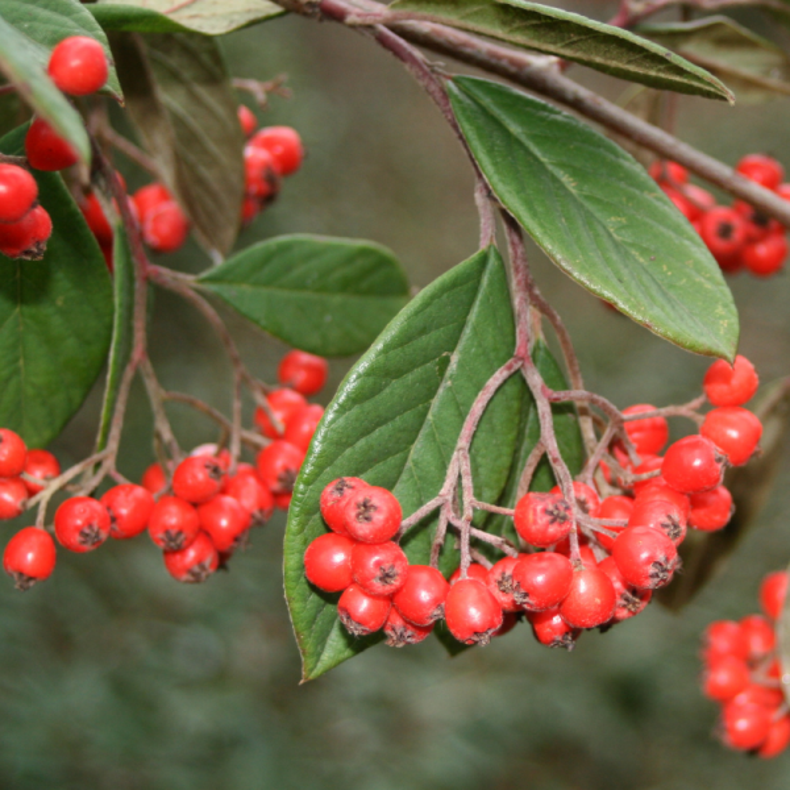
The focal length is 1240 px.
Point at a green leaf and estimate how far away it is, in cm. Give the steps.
Position in the image: (407, 429)
Edges: (304, 678), (498, 256)
Apparent size = √((498 - 304)² + (678 - 256)²) = 464 px
Real size ≈ 5.5 cm
Depth = focal length · real size / apparent size = 1240 · 5.5 / 464 = 14.7 cm
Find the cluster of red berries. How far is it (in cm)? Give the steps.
Position in the image: (553, 543)
Edges: (340, 610), (755, 448)
Apparent size = √((755 - 340)² + (610 - 448)²) = 445 px
Real size ≈ 5.1 cm
Depth = focal length · real size / apparent size = 1240 · 5.1 / 445 = 14.2 cm
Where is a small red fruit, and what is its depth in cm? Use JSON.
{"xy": [329, 562], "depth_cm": 13.9}
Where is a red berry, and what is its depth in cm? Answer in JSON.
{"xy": [472, 612], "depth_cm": 13.6}
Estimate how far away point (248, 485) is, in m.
0.175
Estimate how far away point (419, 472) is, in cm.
14.7
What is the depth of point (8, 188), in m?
0.132
